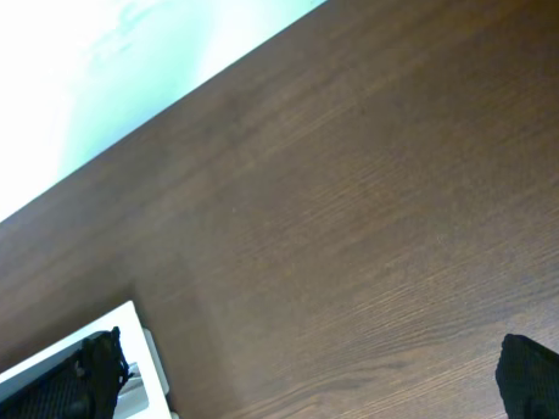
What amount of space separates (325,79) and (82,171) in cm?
37.6

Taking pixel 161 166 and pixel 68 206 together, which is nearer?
pixel 161 166

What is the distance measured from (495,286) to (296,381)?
225 mm

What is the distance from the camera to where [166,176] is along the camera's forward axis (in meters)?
0.536

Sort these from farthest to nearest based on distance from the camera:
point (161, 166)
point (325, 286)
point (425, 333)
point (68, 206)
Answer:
point (68, 206), point (161, 166), point (325, 286), point (425, 333)

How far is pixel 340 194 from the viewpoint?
0.442 meters

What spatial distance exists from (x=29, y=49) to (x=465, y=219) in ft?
1.543

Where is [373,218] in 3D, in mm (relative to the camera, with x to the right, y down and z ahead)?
(102, 10, 424)

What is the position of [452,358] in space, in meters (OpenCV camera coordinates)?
(0.167, 0.144, 0.369)

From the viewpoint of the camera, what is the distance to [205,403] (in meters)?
0.453

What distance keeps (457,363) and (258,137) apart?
0.334 meters

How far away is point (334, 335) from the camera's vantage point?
0.415 m

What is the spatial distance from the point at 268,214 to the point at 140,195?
0.190 metres

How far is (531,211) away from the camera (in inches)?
14.46

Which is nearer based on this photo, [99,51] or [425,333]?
[425,333]

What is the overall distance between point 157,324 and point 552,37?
551mm

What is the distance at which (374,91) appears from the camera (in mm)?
451

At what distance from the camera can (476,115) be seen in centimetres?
40.4

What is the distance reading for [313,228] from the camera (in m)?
0.446

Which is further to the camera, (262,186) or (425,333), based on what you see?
(262,186)

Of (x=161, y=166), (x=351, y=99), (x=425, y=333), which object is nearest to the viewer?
(x=425, y=333)

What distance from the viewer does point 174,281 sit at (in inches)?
19.65

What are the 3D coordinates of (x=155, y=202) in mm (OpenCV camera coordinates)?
(-163, -9, 534)
